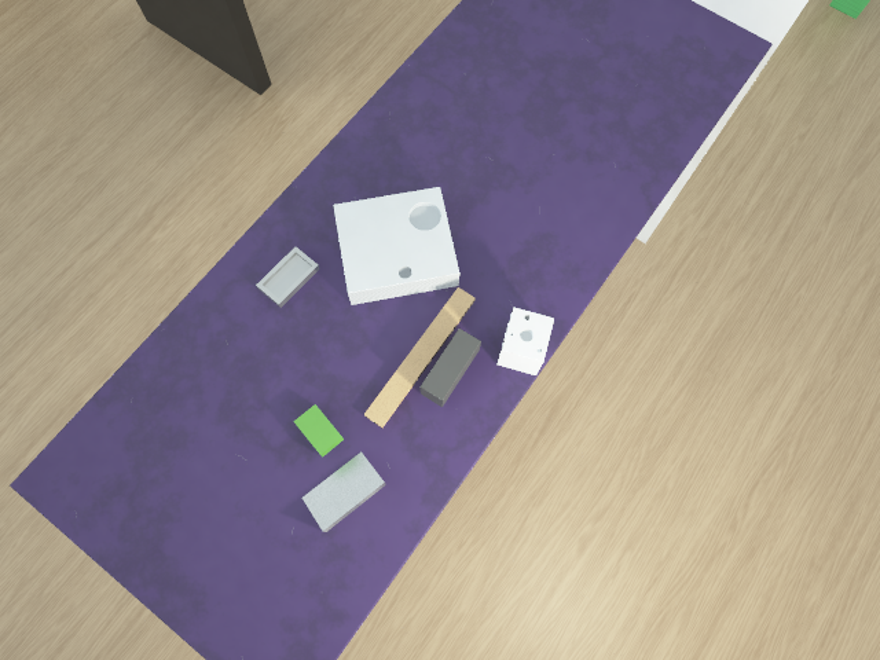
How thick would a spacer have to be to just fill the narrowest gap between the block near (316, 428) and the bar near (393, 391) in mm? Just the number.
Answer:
46
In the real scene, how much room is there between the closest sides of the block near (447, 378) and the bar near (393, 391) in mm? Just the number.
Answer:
13
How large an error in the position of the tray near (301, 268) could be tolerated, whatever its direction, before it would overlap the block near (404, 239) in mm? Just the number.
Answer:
41
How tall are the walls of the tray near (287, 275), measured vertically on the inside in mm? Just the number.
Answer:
8
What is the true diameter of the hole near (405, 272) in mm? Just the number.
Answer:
21
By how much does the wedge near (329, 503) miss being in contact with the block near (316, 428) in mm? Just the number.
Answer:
30
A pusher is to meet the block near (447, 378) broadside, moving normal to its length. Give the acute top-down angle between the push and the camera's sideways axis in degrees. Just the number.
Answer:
31
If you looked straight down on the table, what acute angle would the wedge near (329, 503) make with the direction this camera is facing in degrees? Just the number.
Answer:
50
